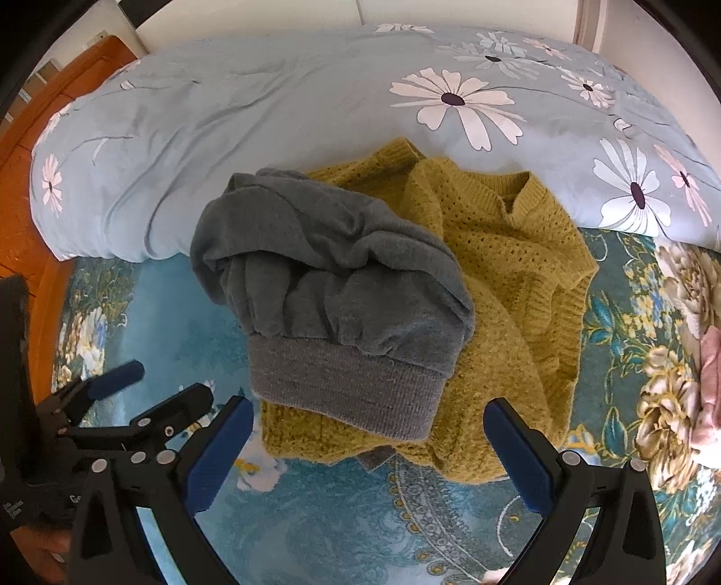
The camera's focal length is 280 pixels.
point (324, 132) range from camera - 0.314 metres
depth of point (381, 114) - 0.303 metres
range to point (343, 349) - 0.166 metres
larger camera distance point (447, 217) or point (337, 89) - point (337, 89)
